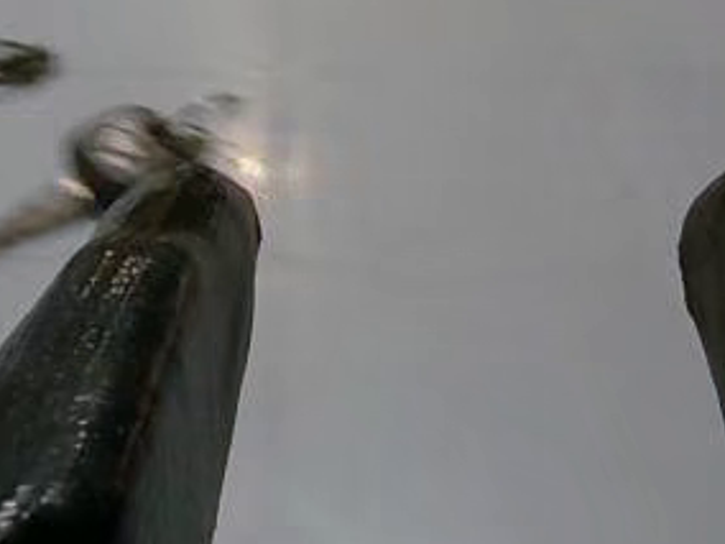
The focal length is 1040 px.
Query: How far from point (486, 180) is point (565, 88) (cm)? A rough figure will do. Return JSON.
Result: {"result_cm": 6}
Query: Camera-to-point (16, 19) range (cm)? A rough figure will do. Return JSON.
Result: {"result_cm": 43}
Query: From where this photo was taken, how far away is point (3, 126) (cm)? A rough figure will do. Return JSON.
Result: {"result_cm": 37}
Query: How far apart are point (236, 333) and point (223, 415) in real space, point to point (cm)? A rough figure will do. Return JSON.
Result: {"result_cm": 1}
